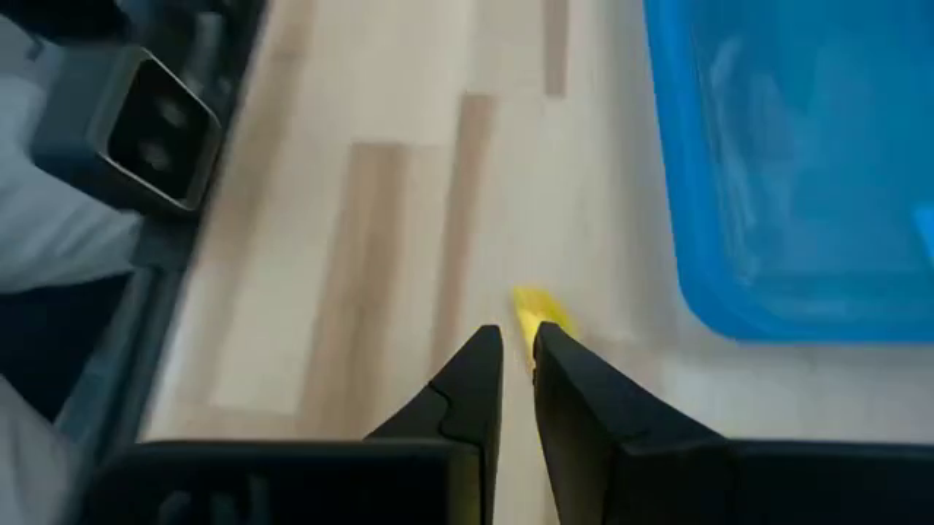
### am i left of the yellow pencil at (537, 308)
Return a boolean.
True

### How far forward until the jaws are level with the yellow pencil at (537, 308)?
5.4 cm.

